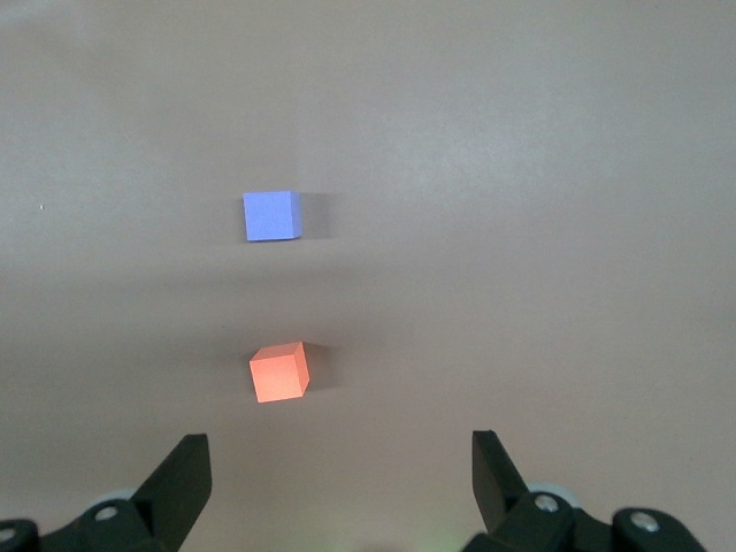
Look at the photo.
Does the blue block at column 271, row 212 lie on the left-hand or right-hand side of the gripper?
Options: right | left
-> left
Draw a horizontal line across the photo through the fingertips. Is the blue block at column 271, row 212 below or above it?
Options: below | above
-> above
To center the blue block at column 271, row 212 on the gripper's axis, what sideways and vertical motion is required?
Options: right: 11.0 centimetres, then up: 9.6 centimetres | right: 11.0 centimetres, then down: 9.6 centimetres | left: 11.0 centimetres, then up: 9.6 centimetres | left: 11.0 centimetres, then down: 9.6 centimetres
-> left: 11.0 centimetres, then up: 9.6 centimetres
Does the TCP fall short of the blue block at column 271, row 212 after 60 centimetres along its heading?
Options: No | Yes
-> No
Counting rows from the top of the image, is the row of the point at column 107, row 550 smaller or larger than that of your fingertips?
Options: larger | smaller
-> larger
